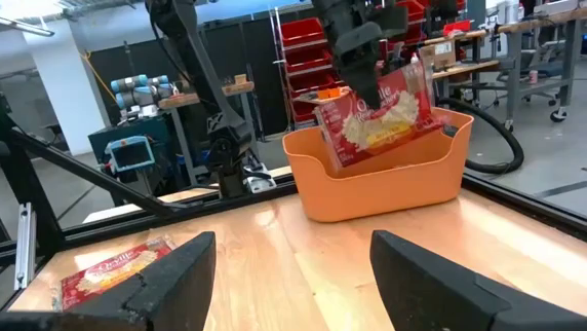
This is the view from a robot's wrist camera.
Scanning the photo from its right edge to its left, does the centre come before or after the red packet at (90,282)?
Before
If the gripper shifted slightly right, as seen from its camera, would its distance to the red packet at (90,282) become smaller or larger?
Larger
